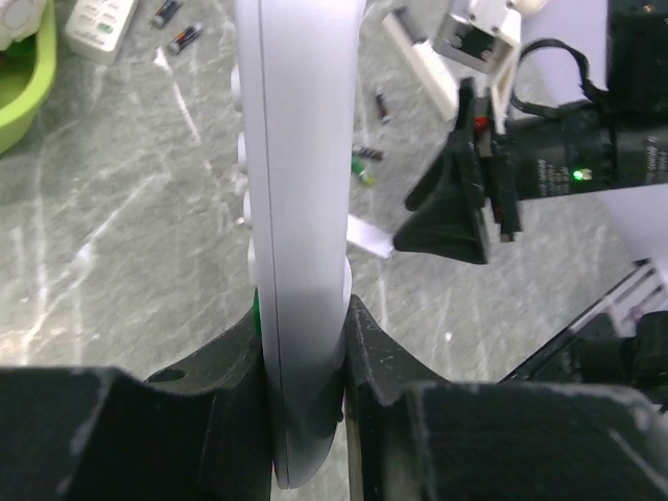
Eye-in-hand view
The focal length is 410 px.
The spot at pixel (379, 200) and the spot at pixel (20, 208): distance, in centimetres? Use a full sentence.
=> The distance separating the spot at pixel (379, 200) and the spot at pixel (20, 208) is roughly 31.1 centimetres.
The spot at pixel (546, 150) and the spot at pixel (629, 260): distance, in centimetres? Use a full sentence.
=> The distance separating the spot at pixel (546, 150) and the spot at pixel (629, 260) is roughly 53.7 centimetres.
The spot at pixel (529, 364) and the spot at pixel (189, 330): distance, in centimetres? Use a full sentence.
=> The distance separating the spot at pixel (529, 364) and the spot at pixel (189, 330) is roughly 38.5 centimetres.
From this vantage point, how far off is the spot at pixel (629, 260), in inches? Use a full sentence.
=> The spot at pixel (629, 260) lies at roughly 25.7 inches from the camera.
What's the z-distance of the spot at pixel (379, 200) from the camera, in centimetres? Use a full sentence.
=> In camera coordinates, the spot at pixel (379, 200) has a depth of 43.8 centimetres.
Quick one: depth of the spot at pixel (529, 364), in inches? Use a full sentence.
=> In camera coordinates, the spot at pixel (529, 364) has a depth of 18.7 inches.
